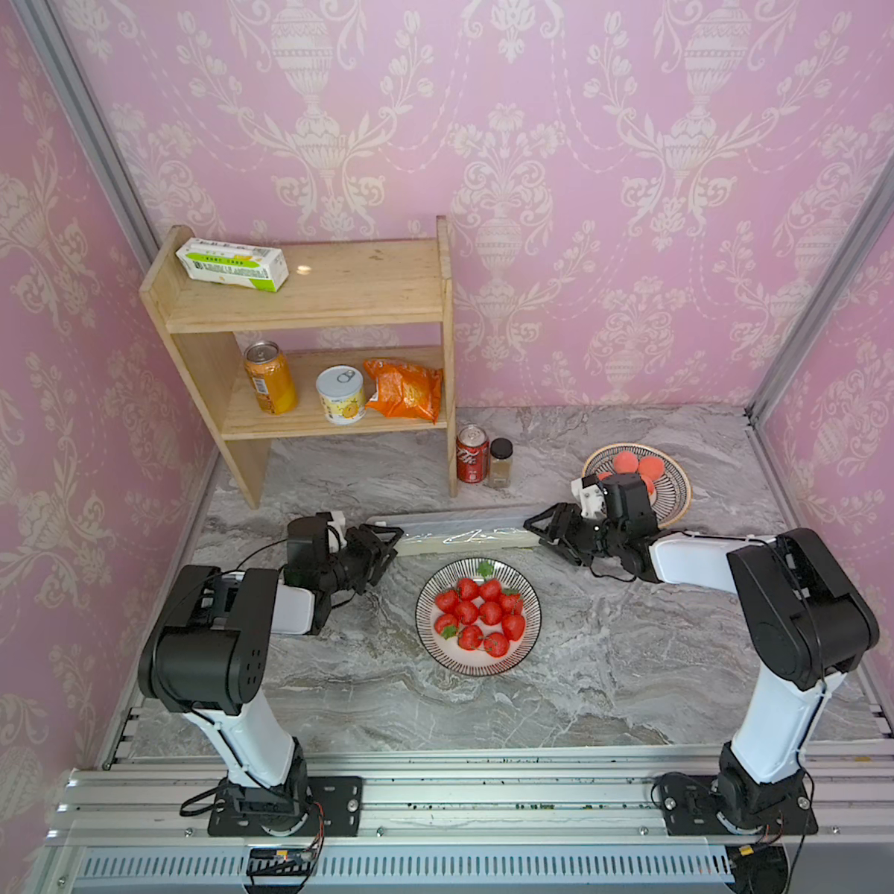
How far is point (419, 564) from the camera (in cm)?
99.2
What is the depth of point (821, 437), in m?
1.064
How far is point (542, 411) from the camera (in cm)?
123.5
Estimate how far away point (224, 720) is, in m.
0.522
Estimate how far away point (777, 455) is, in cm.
121.0
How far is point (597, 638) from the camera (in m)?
0.905
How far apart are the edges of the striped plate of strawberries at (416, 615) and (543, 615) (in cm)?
20.6
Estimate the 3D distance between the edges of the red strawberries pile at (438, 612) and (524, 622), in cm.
13.9
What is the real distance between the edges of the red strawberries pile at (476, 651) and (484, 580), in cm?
11.4
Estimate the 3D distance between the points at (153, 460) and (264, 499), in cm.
20.6
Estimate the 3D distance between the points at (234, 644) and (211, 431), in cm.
50.4
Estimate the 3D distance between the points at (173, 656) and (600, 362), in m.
0.947
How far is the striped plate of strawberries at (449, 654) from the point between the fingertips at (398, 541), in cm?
21.0
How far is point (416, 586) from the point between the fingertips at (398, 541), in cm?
8.6
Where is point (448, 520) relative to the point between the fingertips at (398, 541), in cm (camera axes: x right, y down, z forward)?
8.6, -3.5, 1.6
